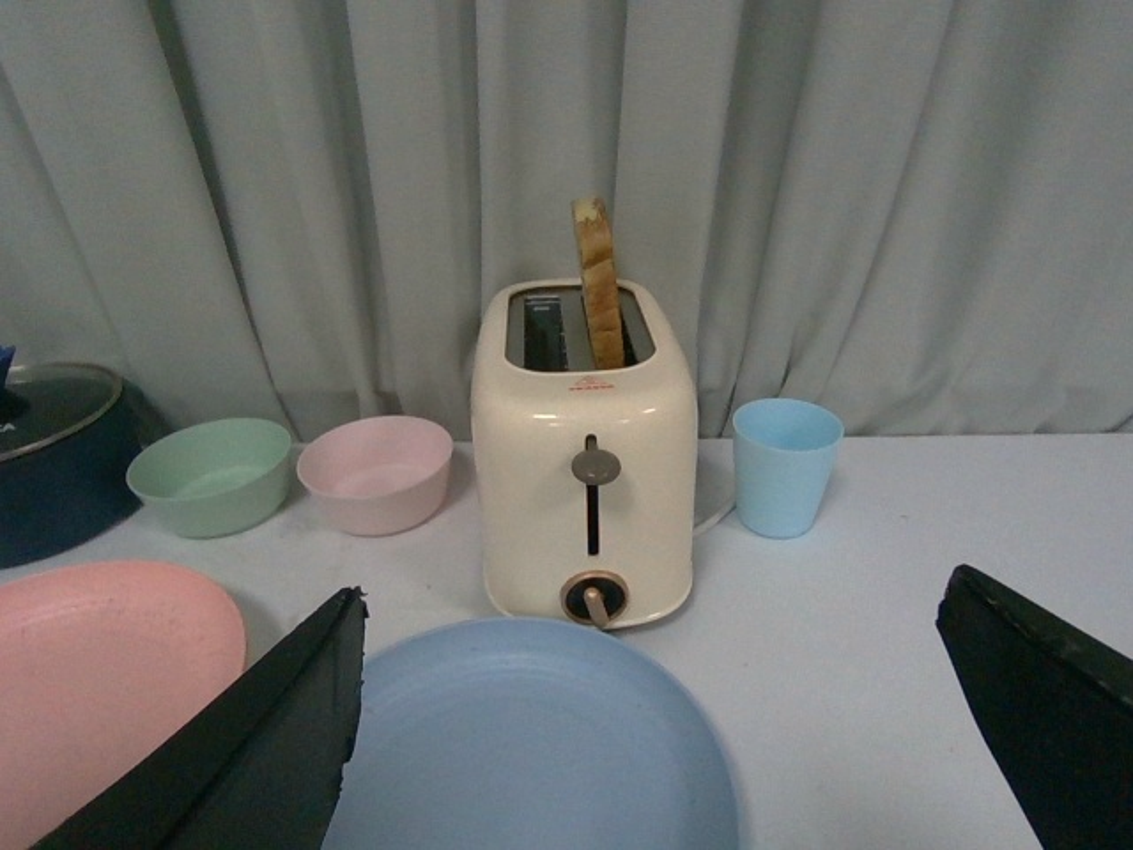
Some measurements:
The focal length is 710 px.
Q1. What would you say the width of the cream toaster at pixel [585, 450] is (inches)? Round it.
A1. around 5 inches

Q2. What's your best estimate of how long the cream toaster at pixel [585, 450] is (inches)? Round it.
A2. around 8 inches

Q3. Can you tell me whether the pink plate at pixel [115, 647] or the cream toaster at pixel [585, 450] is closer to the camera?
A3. the cream toaster

